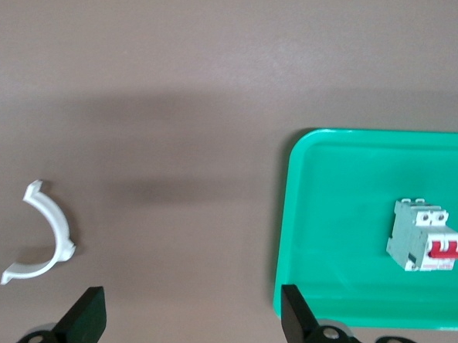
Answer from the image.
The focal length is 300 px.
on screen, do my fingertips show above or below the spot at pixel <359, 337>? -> above
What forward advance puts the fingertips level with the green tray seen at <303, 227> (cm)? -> 22.0 cm
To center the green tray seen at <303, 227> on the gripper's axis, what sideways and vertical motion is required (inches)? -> 5.2 in right / 1.0 in down
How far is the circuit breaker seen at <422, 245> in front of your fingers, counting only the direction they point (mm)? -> 160 mm
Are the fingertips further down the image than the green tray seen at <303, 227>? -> yes
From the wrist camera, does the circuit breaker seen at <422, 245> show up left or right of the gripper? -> right
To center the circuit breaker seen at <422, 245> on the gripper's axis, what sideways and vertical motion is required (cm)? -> 24.5 cm right / 3.0 cm down
